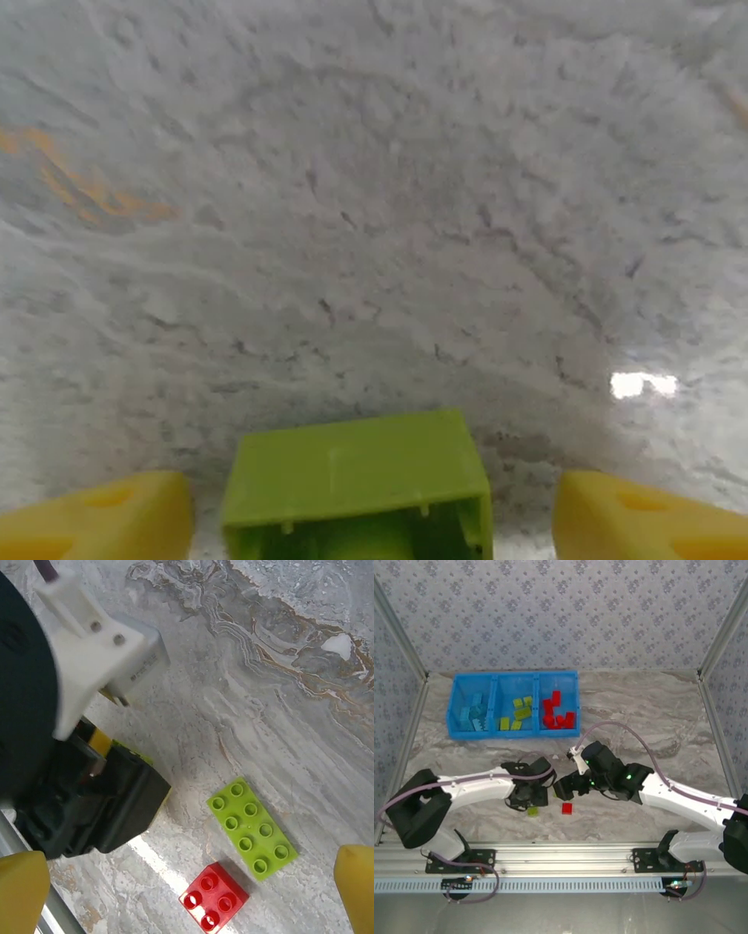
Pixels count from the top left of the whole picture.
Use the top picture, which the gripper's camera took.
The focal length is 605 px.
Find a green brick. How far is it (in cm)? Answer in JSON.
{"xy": [360, 521], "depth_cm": 7.6}
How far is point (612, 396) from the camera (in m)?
0.092
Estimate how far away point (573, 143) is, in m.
0.081
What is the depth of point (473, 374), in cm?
9.0
